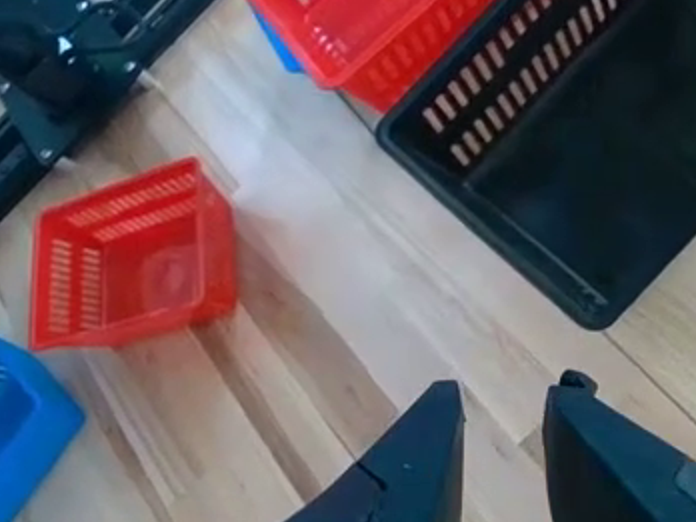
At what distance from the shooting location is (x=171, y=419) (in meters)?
0.49

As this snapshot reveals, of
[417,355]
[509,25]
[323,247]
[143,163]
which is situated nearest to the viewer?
[509,25]

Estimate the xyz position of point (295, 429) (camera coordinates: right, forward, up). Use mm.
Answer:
(-35, 446, -115)

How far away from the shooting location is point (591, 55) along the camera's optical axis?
273 millimetres

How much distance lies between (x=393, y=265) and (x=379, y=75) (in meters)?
0.20

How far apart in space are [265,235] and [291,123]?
0.09m

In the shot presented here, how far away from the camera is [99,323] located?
54.4cm

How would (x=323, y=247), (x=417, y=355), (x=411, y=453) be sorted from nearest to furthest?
(x=411, y=453), (x=417, y=355), (x=323, y=247)

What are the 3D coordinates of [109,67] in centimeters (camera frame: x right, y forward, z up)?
(-20.3, 60.7, 16.7)

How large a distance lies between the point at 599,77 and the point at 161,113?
42.7cm

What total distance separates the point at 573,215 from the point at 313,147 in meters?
0.29

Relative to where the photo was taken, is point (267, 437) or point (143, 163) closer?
point (267, 437)

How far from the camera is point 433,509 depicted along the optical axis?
0.06m

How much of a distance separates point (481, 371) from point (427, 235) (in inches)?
4.07

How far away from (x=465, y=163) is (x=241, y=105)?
330 mm

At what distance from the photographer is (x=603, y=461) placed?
2.83 inches

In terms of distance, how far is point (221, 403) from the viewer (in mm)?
479

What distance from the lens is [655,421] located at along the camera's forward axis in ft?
1.13

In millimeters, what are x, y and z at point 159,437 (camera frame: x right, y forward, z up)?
(-137, 495, -130)

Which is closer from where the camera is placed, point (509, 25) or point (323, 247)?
point (509, 25)

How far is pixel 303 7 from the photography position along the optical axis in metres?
0.34

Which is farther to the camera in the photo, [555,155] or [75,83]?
[75,83]

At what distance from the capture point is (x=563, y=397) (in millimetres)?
93
